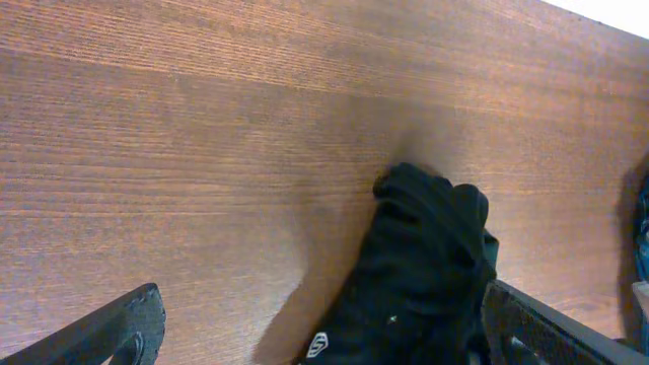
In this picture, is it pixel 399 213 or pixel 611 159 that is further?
pixel 611 159

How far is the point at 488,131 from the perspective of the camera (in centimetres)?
37.8

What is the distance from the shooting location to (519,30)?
0.393 meters

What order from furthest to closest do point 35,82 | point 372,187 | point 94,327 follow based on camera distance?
1. point 372,187
2. point 35,82
3. point 94,327

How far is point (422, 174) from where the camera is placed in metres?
0.308

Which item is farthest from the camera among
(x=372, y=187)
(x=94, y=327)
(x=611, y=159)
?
(x=611, y=159)

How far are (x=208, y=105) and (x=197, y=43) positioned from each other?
47 millimetres

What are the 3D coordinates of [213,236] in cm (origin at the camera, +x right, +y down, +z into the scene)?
(-8.7, 4.2, 25.6)

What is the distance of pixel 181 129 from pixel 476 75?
31.2 centimetres

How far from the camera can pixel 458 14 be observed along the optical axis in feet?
1.152

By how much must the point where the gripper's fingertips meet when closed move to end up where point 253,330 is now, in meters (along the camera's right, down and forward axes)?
(-0.059, 0.089, 0.178)

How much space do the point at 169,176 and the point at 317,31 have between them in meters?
0.172

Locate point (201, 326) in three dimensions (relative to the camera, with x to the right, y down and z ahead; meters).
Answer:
(-0.097, 0.112, 0.256)

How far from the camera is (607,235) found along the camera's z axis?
498 millimetres

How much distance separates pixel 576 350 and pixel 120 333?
0.096 meters

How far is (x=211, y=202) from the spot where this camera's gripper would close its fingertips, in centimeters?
18.2

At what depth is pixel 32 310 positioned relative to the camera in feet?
0.694

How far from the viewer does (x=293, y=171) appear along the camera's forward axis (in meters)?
0.281

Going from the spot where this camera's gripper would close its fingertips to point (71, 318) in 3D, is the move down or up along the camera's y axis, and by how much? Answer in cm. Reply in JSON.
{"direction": "down", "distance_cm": 5.8}

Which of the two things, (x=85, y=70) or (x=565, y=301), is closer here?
(x=85, y=70)

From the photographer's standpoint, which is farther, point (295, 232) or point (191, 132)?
point (295, 232)

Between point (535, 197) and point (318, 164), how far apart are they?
307 millimetres

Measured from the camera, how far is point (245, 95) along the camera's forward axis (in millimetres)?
262

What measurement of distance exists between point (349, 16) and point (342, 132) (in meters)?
0.105

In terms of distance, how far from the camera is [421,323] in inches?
11.80

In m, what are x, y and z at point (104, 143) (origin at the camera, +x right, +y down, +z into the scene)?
(-0.151, -0.027, 0.223)

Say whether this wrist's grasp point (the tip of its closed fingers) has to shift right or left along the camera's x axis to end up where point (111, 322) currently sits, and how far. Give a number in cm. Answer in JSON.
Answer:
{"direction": "left", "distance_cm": 4.6}
